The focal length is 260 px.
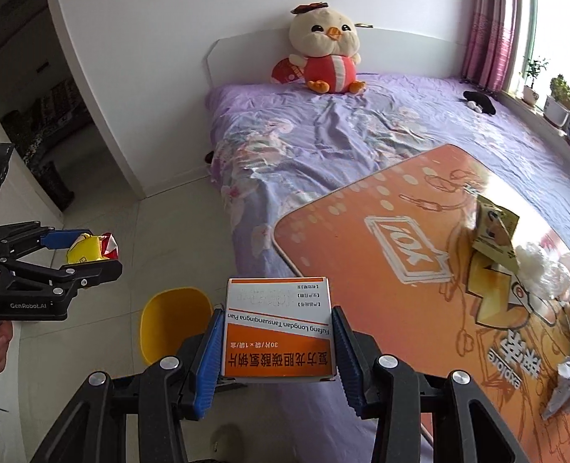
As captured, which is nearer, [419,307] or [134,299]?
[419,307]

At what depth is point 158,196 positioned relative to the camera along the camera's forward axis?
1448mm

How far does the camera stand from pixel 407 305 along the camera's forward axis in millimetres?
184

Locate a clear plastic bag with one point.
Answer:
(543,270)

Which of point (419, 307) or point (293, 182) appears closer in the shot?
point (419, 307)

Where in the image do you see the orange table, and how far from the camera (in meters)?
(364,241), 0.228 meters

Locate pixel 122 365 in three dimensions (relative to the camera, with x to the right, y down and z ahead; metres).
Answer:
(-0.687, 0.553, 0.806)

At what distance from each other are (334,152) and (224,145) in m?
0.355

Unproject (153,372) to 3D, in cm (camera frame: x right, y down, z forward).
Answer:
(-4.0, 4.2, 6.1)

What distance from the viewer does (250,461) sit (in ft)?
1.900

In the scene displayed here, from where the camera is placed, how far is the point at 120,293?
3.393ft

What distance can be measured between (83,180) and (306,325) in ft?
8.491

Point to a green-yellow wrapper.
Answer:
[492, 229]

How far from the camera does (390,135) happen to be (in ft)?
2.733

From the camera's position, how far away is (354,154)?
2.388 ft

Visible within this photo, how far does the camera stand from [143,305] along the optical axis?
98.6 cm

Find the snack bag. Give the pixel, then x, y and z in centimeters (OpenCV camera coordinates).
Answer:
(92, 246), at (-15.3, 0.9, 16.1)

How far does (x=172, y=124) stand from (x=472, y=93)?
1.741 m

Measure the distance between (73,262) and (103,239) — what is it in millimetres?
33

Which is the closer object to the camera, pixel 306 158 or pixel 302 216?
pixel 302 216

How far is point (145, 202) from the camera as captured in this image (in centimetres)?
143.0
